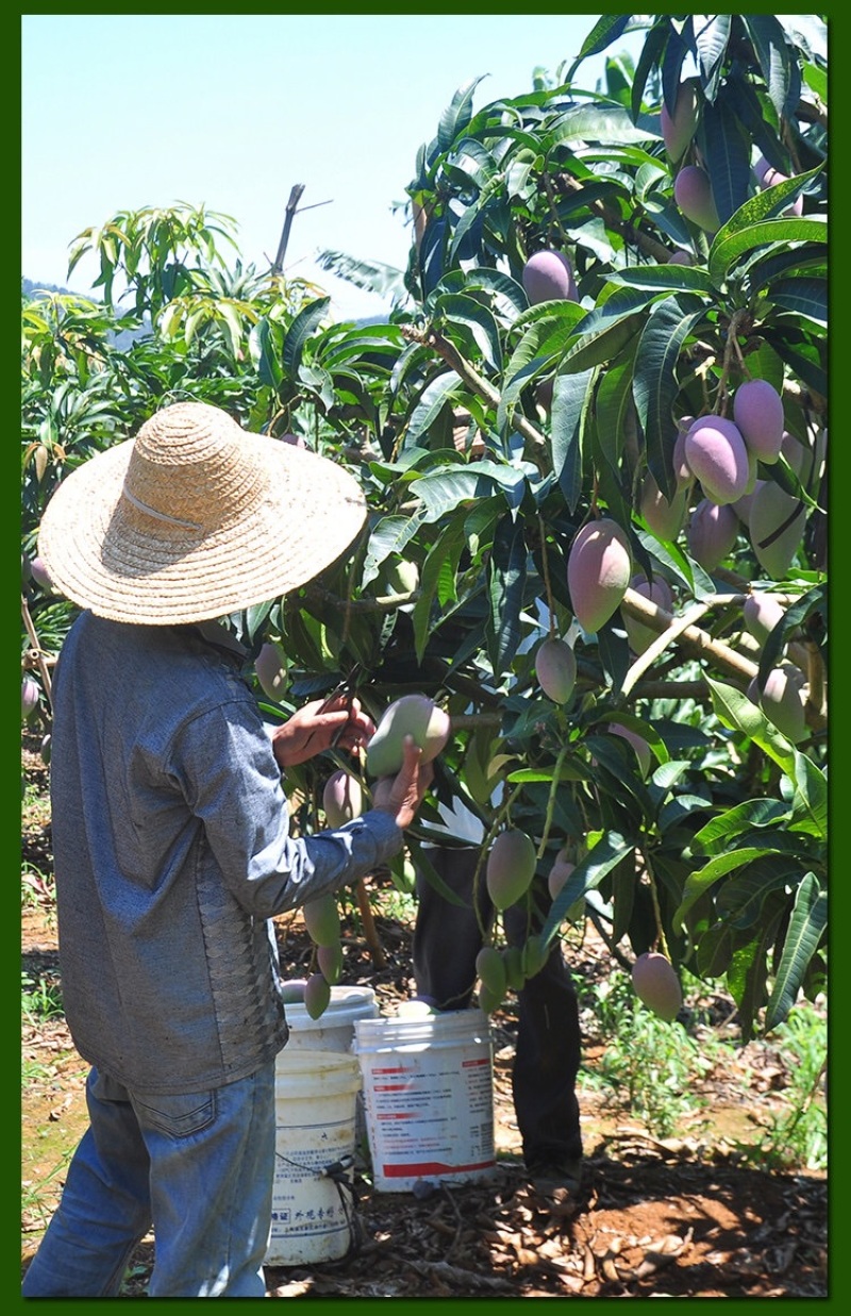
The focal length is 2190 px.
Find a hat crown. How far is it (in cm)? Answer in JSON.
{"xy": [193, 468], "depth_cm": 290.9}
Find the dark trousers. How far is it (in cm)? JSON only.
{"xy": [537, 1001], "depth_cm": 419.0}
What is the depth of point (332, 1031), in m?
4.146
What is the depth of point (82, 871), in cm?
296.3
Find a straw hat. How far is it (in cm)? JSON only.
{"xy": [196, 521], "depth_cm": 293.4}
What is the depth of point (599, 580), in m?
2.819
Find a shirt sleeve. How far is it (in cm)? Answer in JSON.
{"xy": [262, 816], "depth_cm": 283.7}
